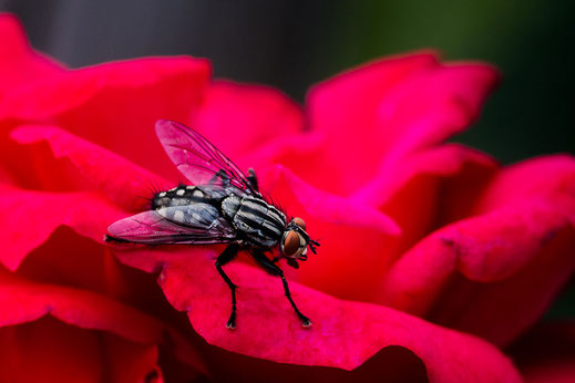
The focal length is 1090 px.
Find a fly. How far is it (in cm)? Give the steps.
Pixel: (216, 213)
Opposite edges: (156, 133), (298, 266)
Size in the image = √((298 − 156)² + (266 − 133)²) = 195 px
Real size ≈ 1.4 cm
Distance = focal length × real size / size in the image = 1090 × 1.4 / 195 = 7.8 cm
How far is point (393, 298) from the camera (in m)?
0.073
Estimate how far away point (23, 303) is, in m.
0.066
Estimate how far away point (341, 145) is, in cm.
9.0
